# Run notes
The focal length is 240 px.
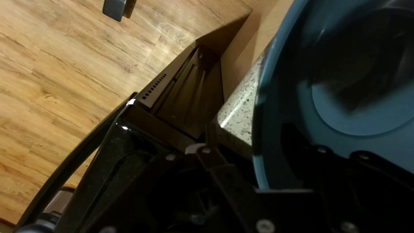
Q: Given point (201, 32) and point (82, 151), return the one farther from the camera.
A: Point (201, 32).
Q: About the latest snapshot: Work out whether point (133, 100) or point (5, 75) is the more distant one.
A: Point (5, 75).
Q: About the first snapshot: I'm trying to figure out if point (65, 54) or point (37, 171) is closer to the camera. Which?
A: Point (65, 54).
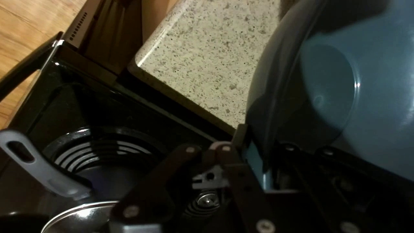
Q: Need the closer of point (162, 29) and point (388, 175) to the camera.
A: Point (388, 175).
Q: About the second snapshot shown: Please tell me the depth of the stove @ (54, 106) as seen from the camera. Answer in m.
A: Roughly 0.337m.
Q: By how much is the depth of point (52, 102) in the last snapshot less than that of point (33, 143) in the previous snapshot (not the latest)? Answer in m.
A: 0.962m.
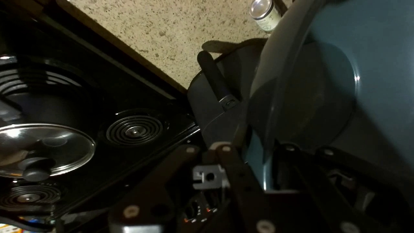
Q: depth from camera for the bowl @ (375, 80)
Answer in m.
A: Roughly 0.209m.
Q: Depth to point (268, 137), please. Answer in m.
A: Roughly 0.127m.
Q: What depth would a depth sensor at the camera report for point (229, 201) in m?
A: Roughly 0.091m.
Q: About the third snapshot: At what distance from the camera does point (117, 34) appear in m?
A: Roughly 0.468m.
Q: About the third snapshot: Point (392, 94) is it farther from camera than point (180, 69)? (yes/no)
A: No.
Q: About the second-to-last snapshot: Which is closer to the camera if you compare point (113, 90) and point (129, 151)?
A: Point (113, 90).
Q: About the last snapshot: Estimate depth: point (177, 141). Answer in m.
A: Roughly 0.757m.
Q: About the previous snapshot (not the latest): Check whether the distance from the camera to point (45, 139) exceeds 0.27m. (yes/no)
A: Yes.
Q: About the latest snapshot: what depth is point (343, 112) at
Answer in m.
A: Roughly 0.221m.
